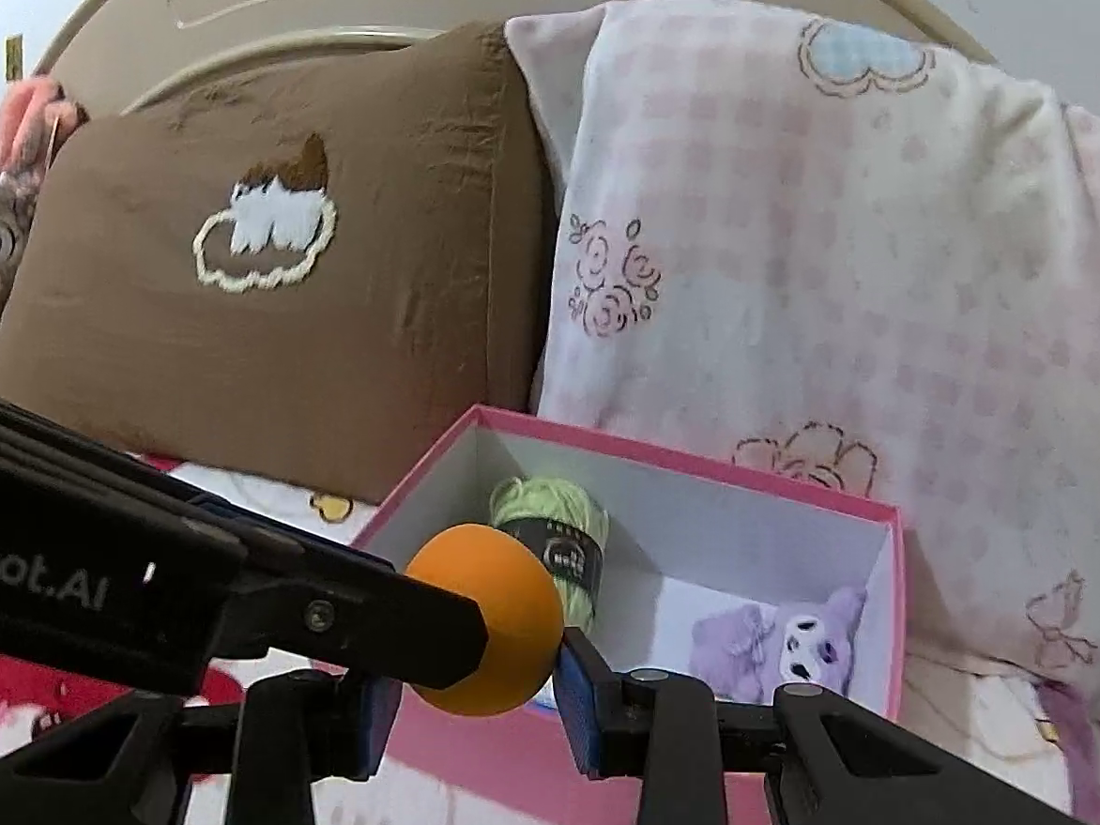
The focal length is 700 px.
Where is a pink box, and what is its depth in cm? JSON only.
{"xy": [705, 535], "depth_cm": 44.2}
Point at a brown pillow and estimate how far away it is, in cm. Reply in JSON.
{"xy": [366, 294], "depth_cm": 46.6}
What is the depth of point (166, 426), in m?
0.594
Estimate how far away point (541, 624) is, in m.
0.138
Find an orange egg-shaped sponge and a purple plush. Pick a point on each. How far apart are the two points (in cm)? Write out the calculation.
Orange egg-shaped sponge: pixel (476, 560), depth ≈ 14.1 cm
Purple plush: pixel (747, 649), depth ≈ 38.6 cm
Difference in the image plane ≈ 18.2 cm
Depth difference = 38.6 − 14.1 = 24.5 cm
Distance = √(difference in the image plane² + depth difference²) = √(18.2² + 24.5²) = 30.5 cm
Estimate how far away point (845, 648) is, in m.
0.377
